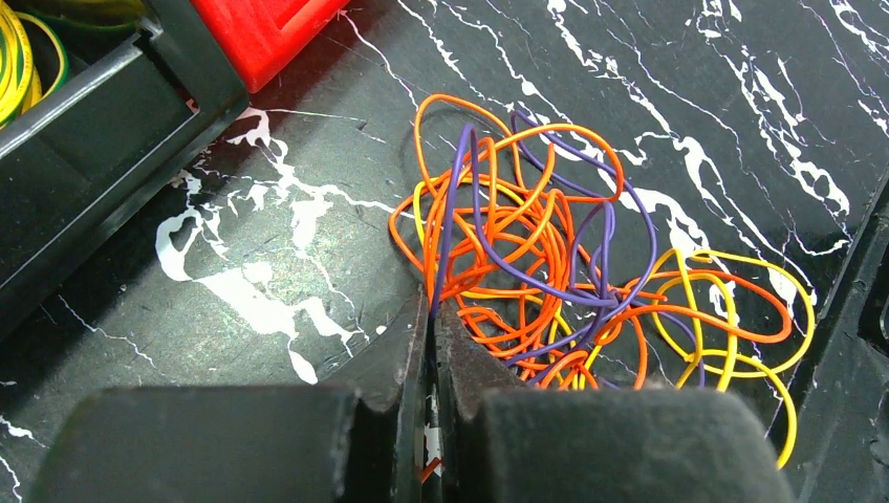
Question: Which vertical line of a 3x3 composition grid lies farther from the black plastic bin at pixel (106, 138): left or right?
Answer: Right.

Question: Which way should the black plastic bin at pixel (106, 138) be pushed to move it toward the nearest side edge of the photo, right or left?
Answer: Left.

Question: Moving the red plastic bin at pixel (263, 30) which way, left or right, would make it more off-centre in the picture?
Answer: Left.

